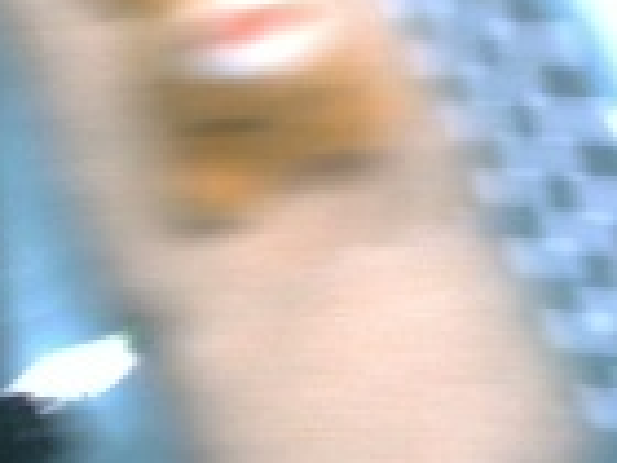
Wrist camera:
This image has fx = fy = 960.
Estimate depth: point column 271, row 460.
I'd estimate 19.1 centimetres.
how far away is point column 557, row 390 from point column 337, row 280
Looks like 5.1 centimetres.
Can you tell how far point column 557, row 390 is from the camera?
Estimated at 20.2 centimetres.
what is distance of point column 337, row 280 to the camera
Estimated at 20.3 centimetres.
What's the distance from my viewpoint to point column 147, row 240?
Maybe 19.9 centimetres.
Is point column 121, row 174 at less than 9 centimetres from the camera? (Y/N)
N.
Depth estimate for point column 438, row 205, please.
21.0 centimetres from the camera.
